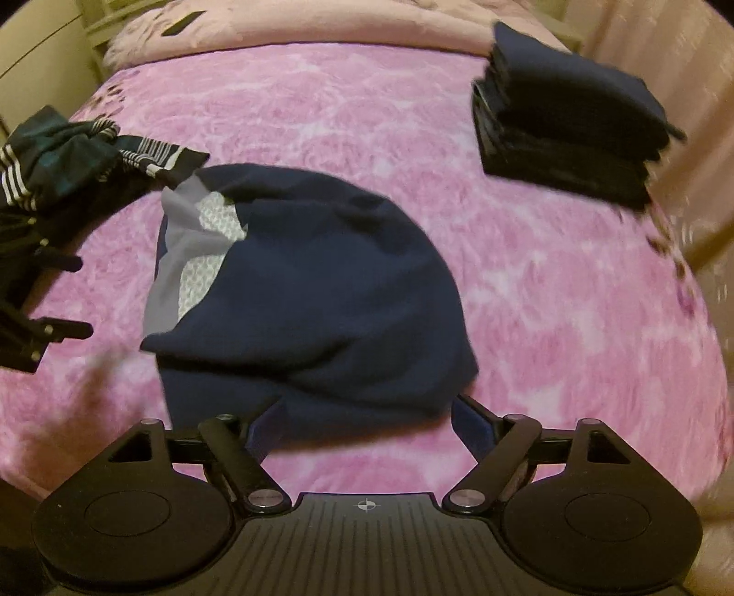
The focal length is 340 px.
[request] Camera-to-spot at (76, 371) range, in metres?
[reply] It's 0.343 meters away.
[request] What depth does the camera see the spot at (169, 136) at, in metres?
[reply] Somewhere near 0.541 meters.
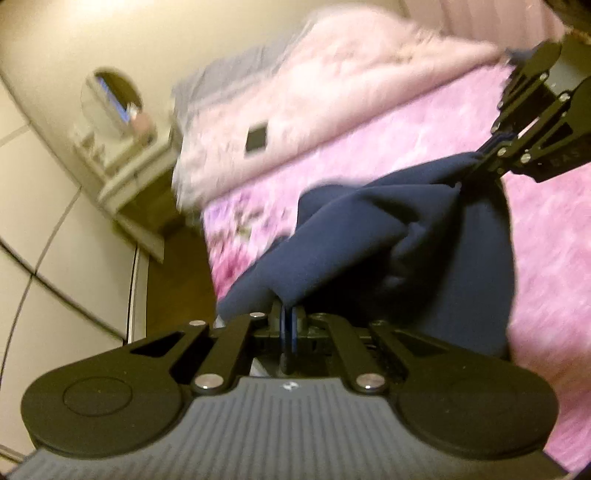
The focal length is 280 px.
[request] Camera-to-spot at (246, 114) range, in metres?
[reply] It's 1.033 meters away.
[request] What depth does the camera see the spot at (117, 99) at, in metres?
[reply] Somewhere near 1.349 meters.
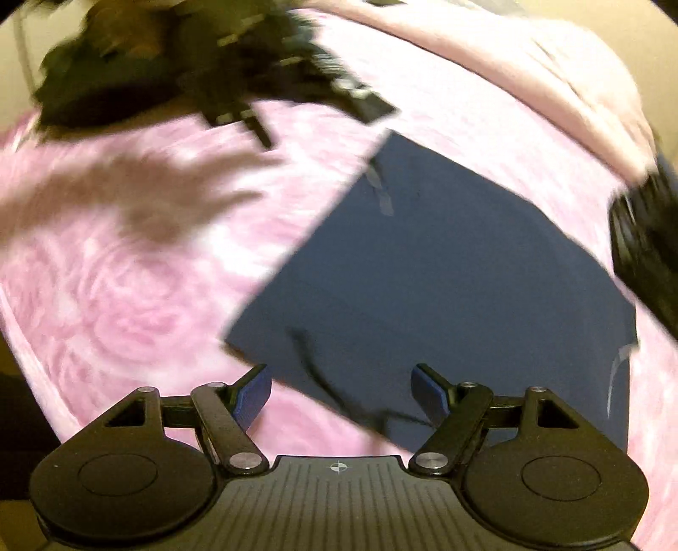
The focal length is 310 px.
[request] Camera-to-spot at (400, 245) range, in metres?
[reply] It's 0.234 meters away.
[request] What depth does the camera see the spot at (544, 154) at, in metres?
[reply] Somewhere near 0.453 meters.
